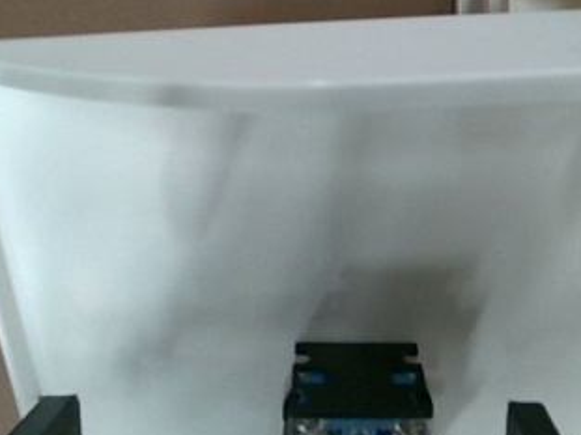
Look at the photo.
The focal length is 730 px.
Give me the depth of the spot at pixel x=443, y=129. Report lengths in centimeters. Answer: That's 15.4 centimeters.
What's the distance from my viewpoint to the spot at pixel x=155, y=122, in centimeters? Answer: The depth is 15.8 centimeters.
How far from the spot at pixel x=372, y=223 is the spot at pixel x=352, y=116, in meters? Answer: Just about 0.028 meters.
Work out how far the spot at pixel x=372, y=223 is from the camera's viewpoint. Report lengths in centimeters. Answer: Its depth is about 16.9 centimeters.
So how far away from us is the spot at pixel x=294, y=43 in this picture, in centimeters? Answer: 13.0 centimeters.
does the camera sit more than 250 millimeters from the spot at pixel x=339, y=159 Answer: no
